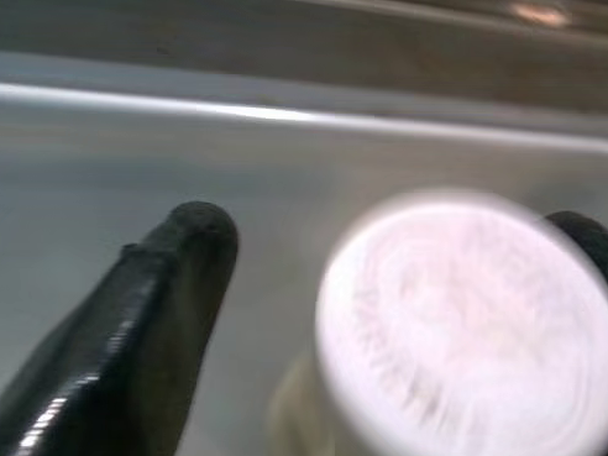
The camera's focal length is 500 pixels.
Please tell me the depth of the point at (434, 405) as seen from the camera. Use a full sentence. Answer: The distance from the camera to the point at (434, 405) is 6.1 centimetres.
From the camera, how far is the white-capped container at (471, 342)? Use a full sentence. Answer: In camera coordinates, the white-capped container at (471, 342) has a depth of 6.5 centimetres.
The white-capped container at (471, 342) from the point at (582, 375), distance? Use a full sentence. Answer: The distance separating the white-capped container at (471, 342) and the point at (582, 375) is roughly 1.4 centimetres.
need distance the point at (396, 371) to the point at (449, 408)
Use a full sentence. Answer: The distance separating the point at (396, 371) and the point at (449, 408) is roughly 0.8 centimetres.
